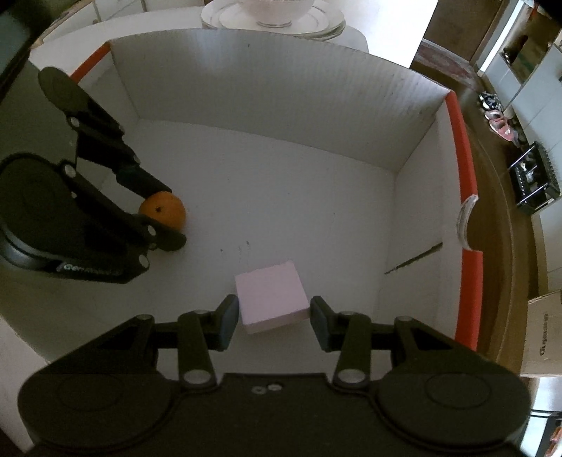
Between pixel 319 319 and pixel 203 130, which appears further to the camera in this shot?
pixel 203 130

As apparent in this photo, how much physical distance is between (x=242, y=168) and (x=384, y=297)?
0.503 feet

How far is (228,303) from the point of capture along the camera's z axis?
12.1 cm

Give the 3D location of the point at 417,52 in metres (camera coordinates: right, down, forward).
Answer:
(1.228, -1.624, 1.585)

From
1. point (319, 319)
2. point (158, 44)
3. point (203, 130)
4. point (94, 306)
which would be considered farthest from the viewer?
point (203, 130)

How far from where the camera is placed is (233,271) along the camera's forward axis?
7.40 inches

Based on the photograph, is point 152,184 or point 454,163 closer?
point 454,163

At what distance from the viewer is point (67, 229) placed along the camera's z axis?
0.236 feet

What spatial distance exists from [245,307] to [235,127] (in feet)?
0.551

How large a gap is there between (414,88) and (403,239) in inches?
4.18

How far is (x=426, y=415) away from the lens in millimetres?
38

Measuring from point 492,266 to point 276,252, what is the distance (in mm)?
198

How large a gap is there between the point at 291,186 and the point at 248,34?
0.411 feet

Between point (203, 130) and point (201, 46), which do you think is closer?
point (201, 46)

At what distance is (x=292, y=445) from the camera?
0.036m

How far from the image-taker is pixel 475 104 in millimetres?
1441

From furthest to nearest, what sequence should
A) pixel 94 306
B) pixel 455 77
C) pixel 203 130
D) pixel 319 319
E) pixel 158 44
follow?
pixel 455 77, pixel 203 130, pixel 94 306, pixel 158 44, pixel 319 319

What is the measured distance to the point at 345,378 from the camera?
0.056 metres

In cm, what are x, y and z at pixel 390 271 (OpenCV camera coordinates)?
(8.4, 2.3, 17.6)

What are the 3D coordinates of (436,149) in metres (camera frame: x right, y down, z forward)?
(0.104, -0.059, 0.140)

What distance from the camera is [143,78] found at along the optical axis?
182mm

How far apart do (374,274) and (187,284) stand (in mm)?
142

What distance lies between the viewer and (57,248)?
6.5 centimetres
